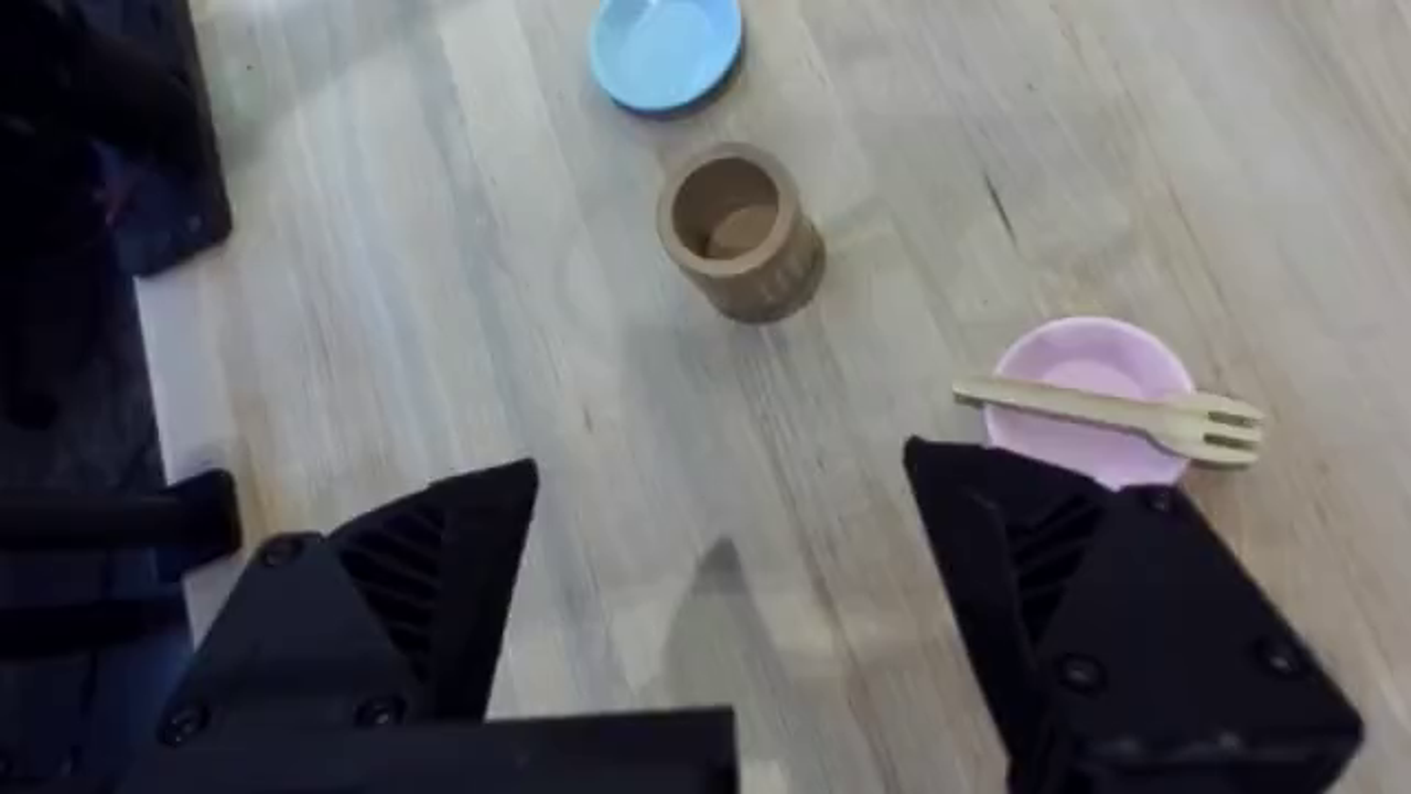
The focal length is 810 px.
Out of the pink plate at <1094, 353> and the light blue plate at <664, 45>, closest to the camera is the pink plate.
The camera sees the brown cup at a depth of 32 cm.
A ruler laid along the brown cup would read about 8 cm.
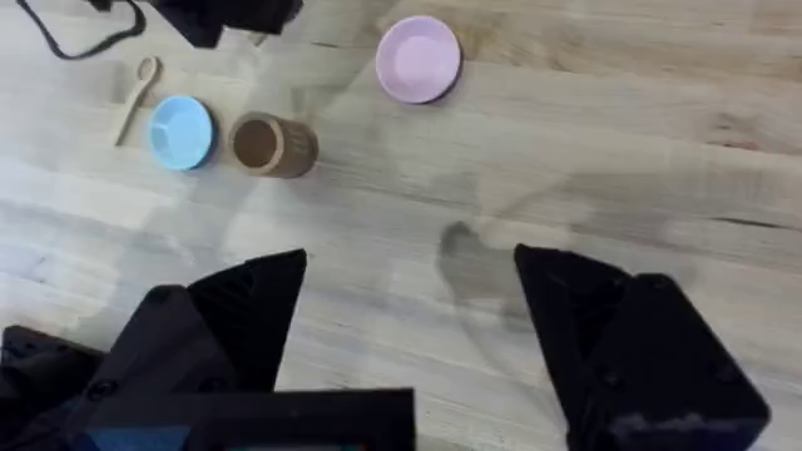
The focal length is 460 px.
Out of the light blue plate at <179, 130> and the pink plate at <419, 57>, closest to the camera is the pink plate.
The camera sees the brown cup at a depth of 45 cm.
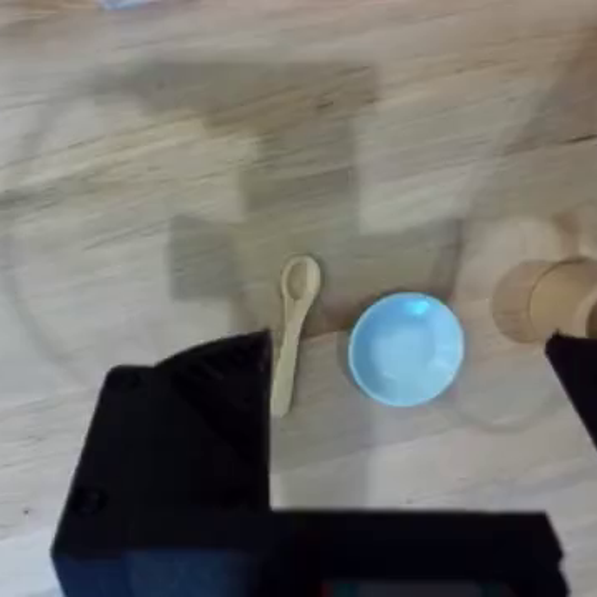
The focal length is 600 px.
The camera sees the light blue plate at a depth of 41 cm.
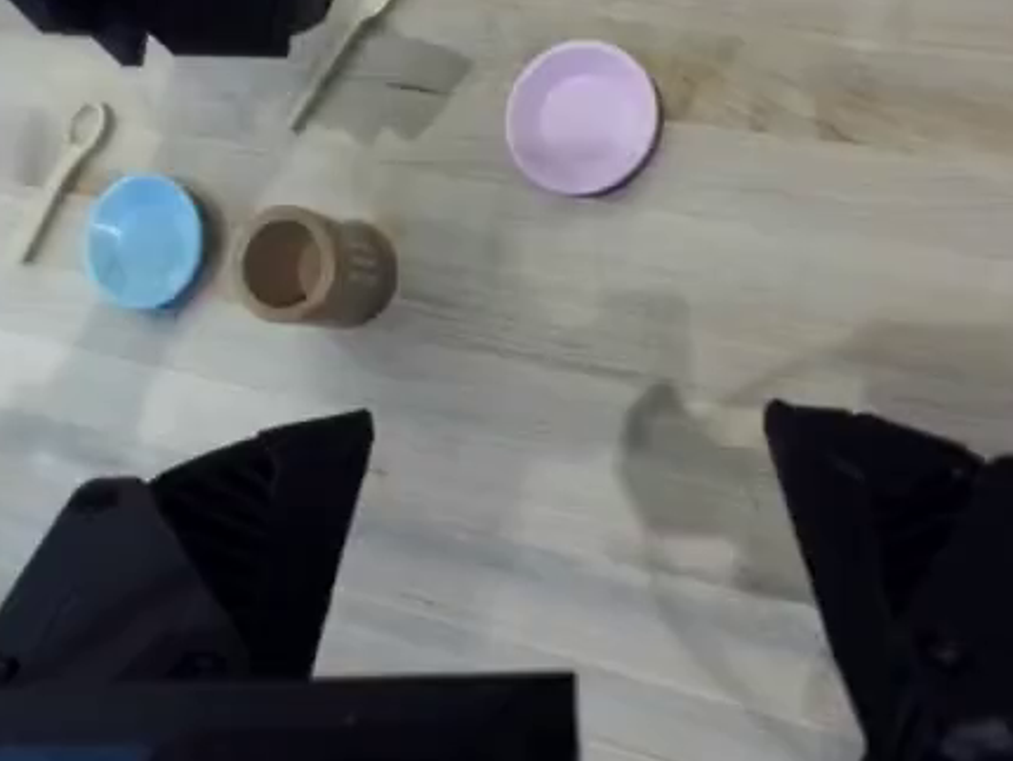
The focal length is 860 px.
The camera sees the light blue plate at a depth of 50 cm.
